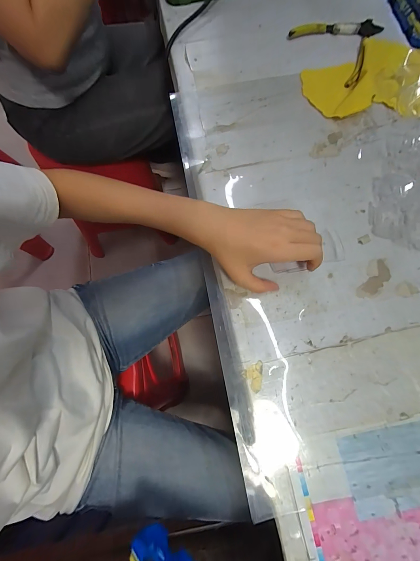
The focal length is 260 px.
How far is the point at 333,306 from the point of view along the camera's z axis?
0.981 feet

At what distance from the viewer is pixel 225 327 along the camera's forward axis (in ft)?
0.964

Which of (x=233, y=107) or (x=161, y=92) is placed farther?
(x=161, y=92)

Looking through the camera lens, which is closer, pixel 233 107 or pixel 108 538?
pixel 233 107

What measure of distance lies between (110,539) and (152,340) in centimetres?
49.0

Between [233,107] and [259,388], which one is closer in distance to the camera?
[259,388]

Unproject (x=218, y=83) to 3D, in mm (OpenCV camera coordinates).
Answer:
(14, -300, 394)

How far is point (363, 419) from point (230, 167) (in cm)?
33.5

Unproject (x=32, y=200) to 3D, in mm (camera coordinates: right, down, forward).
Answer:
(-185, -83, 269)

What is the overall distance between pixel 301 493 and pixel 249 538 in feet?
1.355

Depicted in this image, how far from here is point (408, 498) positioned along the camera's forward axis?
0.809 ft

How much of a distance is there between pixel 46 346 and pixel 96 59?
0.577m

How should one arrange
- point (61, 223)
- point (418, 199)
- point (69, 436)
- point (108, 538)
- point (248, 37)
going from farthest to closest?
1. point (61, 223)
2. point (108, 538)
3. point (248, 37)
4. point (69, 436)
5. point (418, 199)

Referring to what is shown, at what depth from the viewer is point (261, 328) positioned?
0.961 ft

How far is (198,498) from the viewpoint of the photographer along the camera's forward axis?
1.360 feet

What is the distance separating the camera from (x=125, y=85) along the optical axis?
53.5cm

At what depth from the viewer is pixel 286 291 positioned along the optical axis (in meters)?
0.305

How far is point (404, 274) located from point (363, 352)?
0.110m

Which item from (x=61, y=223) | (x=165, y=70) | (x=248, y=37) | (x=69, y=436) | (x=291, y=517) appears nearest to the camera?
(x=291, y=517)

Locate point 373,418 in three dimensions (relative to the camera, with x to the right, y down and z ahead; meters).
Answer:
(0.169, 0.143, 0.267)

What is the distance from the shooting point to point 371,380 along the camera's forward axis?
277 mm

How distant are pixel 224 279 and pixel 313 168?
0.658ft

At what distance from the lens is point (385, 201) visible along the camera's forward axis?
335mm
